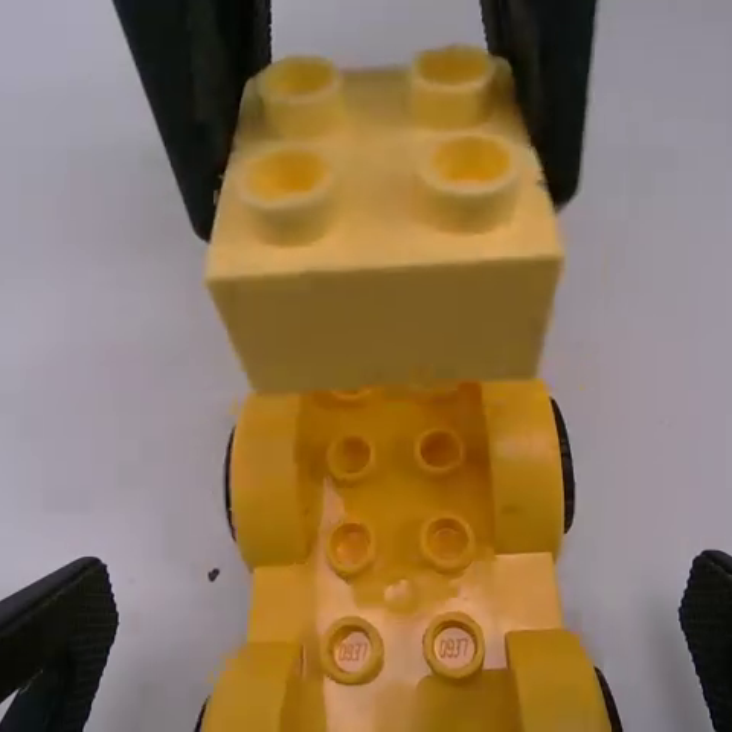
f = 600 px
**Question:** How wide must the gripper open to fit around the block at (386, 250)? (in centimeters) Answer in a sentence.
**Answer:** The width of the block at (386, 250) is 3.0 cm.

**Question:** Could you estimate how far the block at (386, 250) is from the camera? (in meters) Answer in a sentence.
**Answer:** Relative to the camera, the block at (386, 250) sits at a depth of 0.051 m.

